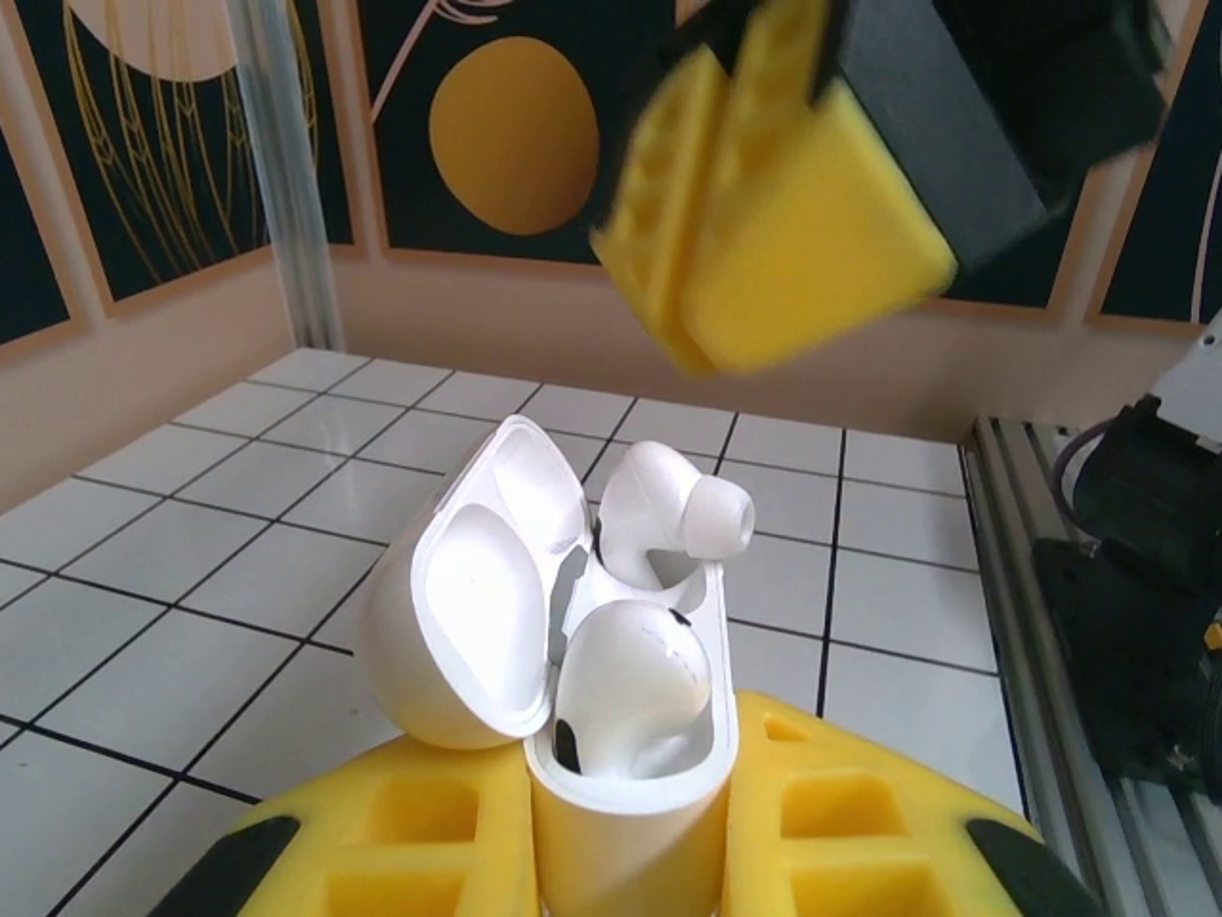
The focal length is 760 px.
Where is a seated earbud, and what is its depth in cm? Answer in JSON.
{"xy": [621, 686], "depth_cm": 7.1}
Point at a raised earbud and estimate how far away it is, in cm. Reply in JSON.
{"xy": [674, 520], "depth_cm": 10.6}
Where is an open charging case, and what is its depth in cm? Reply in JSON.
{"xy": [459, 633], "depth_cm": 7.0}
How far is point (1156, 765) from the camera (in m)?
0.38
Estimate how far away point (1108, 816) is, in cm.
35.7
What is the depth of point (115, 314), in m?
0.65
